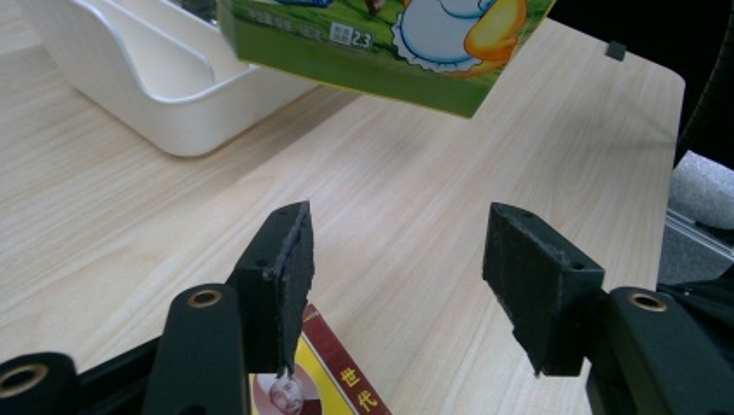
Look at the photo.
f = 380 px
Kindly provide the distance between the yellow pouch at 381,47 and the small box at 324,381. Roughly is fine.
around 0.15 m
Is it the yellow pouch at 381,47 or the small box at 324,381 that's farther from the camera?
the yellow pouch
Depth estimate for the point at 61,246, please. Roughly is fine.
around 0.19 m
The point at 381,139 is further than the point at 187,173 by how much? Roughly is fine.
around 0.05 m
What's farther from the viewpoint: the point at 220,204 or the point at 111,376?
the point at 220,204
